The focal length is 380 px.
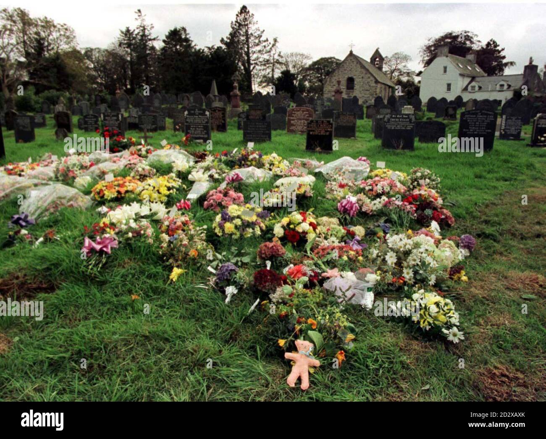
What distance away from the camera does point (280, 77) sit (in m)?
39.1

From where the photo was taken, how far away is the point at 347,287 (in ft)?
11.5

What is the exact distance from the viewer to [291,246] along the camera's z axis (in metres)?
4.35

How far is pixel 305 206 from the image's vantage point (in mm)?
5531

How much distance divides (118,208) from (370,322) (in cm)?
313

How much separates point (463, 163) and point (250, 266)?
22.1ft

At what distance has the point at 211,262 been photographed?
403 cm

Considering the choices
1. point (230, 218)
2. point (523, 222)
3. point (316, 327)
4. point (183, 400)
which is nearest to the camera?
point (183, 400)

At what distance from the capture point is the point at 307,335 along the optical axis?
2.87 metres

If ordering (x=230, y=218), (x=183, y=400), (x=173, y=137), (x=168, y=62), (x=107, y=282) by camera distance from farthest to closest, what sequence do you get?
1. (x=168, y=62)
2. (x=173, y=137)
3. (x=230, y=218)
4. (x=107, y=282)
5. (x=183, y=400)

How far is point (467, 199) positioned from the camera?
608cm

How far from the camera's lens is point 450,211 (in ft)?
18.2

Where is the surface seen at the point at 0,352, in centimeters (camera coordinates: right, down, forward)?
(-205, 100, 285)

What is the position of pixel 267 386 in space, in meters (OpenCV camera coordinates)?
(-0.04, 1.14, 2.59)

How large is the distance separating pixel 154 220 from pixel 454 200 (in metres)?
4.54

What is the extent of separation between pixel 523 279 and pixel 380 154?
21.0 ft

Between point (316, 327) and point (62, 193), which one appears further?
point (62, 193)

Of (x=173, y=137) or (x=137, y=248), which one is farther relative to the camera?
(x=173, y=137)

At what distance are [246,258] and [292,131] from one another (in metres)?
11.5

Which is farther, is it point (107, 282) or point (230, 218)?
point (230, 218)

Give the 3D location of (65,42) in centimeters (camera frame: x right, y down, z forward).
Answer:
(-1829, -1557, 3334)

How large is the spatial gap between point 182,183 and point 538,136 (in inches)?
438

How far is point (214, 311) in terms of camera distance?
335 cm
